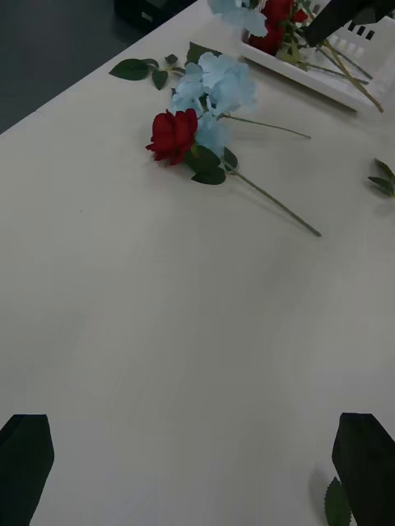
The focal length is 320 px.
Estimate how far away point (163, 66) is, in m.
0.655
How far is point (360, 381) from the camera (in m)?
0.408
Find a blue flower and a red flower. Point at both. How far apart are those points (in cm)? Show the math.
Blue flower: at (218, 82), depth: about 49.5 cm
Red flower: at (172, 136), depth: about 46.7 cm
Offset across the image: about 11.8 cm
Depth offset = 49.5 - 46.7 = 2.8 cm
Total distance = sqrt(offset across the image^2 + depth offset^2) = sqrt(11.8^2 + 2.8^2) = 12.1 cm
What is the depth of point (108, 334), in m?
0.371
